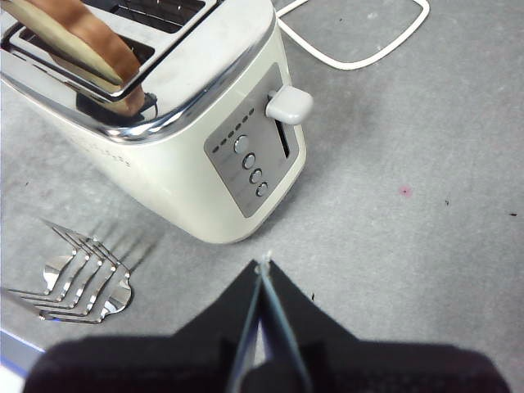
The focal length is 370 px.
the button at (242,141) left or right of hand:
Left
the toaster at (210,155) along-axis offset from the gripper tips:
12.4 cm
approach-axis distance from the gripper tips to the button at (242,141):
14.4 cm
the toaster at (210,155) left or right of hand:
Left
